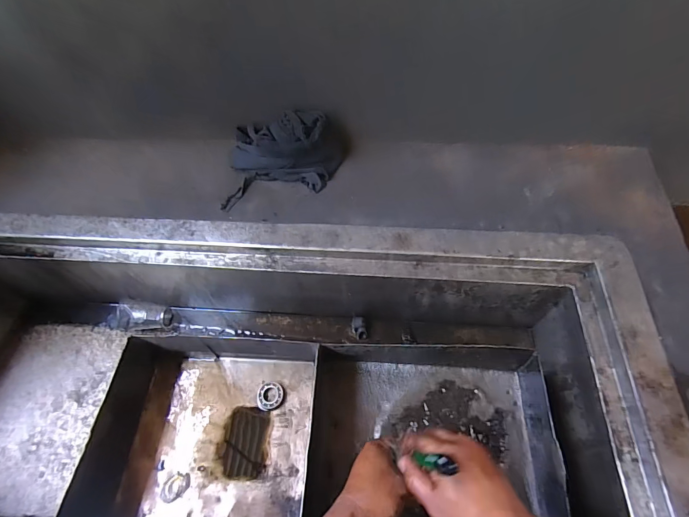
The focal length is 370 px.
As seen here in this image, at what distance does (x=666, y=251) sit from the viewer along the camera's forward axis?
21.42 inches

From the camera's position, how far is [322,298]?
693mm

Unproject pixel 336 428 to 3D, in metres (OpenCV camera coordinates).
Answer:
(-0.013, 0.286, 0.626)

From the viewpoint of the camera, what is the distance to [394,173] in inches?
26.05

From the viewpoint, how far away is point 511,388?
645 millimetres

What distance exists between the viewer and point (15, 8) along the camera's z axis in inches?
21.70

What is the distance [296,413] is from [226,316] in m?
0.262

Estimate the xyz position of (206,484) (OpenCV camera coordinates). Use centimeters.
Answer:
(-22.7, 37.1, 61.0)

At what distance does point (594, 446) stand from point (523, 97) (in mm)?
551

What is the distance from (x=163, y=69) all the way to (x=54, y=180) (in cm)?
32.8

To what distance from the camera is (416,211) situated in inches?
24.35

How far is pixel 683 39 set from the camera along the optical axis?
20.11 inches

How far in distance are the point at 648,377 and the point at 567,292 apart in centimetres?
14.6

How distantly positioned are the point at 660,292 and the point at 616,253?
7.5cm

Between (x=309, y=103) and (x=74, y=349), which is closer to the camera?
(x=309, y=103)

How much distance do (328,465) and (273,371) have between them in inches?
7.33

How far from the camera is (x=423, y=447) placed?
42.3 cm

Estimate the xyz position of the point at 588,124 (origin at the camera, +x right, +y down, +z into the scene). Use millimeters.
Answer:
(418, -229, 637)

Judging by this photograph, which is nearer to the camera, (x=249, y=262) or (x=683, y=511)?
(x=683, y=511)

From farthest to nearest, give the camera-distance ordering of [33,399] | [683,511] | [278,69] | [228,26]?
1. [33,399]
2. [278,69]
3. [228,26]
4. [683,511]

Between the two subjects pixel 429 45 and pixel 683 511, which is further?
pixel 429 45

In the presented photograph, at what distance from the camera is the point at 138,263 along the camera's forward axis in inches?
25.25

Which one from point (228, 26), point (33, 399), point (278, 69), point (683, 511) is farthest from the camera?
point (33, 399)
